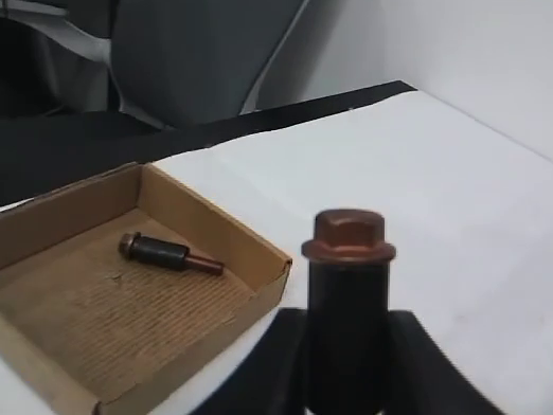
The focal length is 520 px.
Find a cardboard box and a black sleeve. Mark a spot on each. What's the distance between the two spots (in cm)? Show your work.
Cardboard box: pixel (64, 393), depth ≈ 25.9 cm
Black sleeve: pixel (349, 295), depth ≈ 10.7 cm
Difference across the image ≈ 15.5 cm
Depth difference = 25.9 - 10.7 = 15.2 cm
Distance = √(difference across the image² + depth difference²) = √(15.5² + 15.2²) = 21.7 cm
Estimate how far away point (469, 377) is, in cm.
35.3
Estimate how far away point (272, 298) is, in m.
0.356
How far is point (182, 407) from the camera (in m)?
0.295
